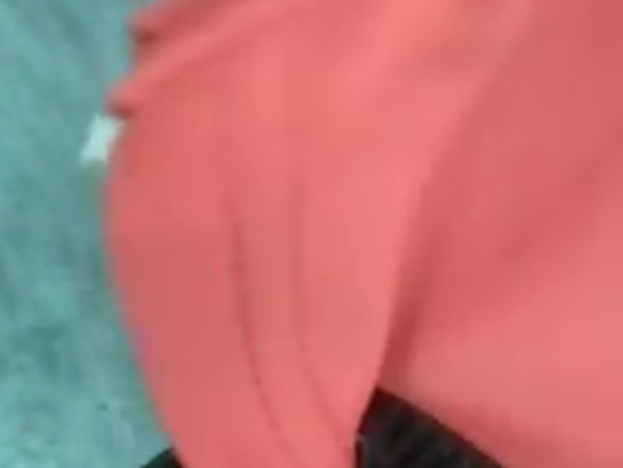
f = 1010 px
- farther-by the point at (x=47, y=417) vs the point at (x=363, y=157): 2.1 cm.
- depth reading for the point at (x=310, y=362): 11.5 cm.
- the point at (x=219, y=444) z distance from camera: 11.4 cm.
- the point at (x=143, y=371) distance from viewpoint: 11.3 cm.
